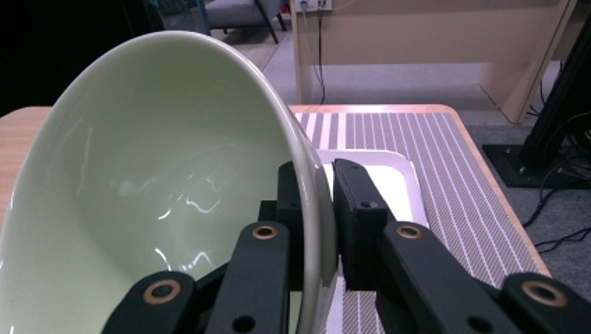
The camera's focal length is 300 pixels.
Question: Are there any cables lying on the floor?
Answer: Yes, on the right side.

Question: Which one is less deep in the scene, point column 248, row 17 or the green bowl near column 152, row 188? Reply in plain English.
Answer: Depth-wise, of point column 248, row 17 and the green bowl near column 152, row 188, the nearer is the green bowl near column 152, row 188.

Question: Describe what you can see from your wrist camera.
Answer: My black gripper fingers are on either side of the rim of a glossy pale green bowl, which is tilted on its side. Behind it, a white tray sits on a patterned mat on a wooden table. In the background there are a desk, a chair and some black cables on a grey floor.

Question: What distance separates the white tray near column 389, row 173 from the camera in feet? Reply in plain English.
Answer: The white tray near column 389, row 173 is at a depth of 1.1 feet.

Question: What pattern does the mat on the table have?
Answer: It has a pattern of light and grey stripes running along it.

Question: Give the depth of point column 275, row 35 relative to the camera. Answer in feet. Reply in plain English.
Answer: Point column 275, row 35 appears at a camera distance of 10.4 feet.

Question: The striped mat near column 431, row 139 is how far from the camera in feet? Reply in plain English.
Answer: Relative to the camera, the striped mat near column 431, row 139 sits at a depth of 1.3 feet.

